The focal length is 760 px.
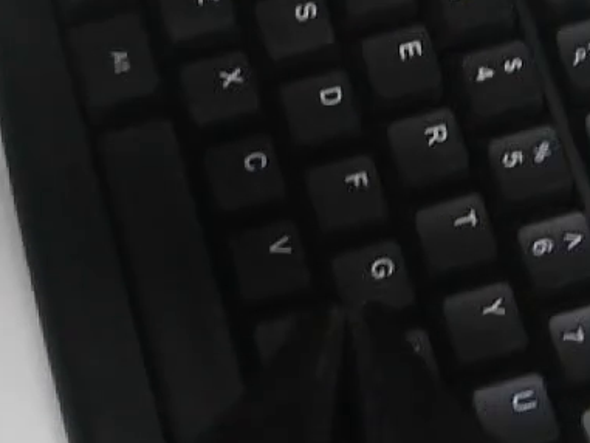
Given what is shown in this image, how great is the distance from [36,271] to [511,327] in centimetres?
9.9

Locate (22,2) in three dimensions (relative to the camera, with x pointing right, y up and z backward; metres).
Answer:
(-0.059, 0.047, -0.167)

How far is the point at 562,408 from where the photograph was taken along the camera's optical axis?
0.150 metres

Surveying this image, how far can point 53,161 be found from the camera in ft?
0.538

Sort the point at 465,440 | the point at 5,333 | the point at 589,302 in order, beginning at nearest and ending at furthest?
the point at 465,440
the point at 589,302
the point at 5,333

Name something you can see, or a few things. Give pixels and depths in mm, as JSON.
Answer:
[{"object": "keyboard", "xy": [152, 233], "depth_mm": 158}]

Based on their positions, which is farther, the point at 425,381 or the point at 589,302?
the point at 589,302

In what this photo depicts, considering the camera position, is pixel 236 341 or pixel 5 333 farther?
pixel 5 333

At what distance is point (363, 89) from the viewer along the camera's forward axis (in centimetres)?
15.8

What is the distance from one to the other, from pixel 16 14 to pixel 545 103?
115 mm

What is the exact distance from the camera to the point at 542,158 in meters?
0.154

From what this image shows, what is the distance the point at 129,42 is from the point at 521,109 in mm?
83

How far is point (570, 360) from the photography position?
14.9 centimetres

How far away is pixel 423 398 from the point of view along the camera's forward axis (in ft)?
0.280

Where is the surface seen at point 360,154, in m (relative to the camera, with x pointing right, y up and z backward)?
(0.014, 0.014, -0.158)

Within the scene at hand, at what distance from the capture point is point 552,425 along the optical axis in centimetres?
14.9

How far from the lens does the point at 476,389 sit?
0.496 ft

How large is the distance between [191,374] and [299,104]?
0.059 metres
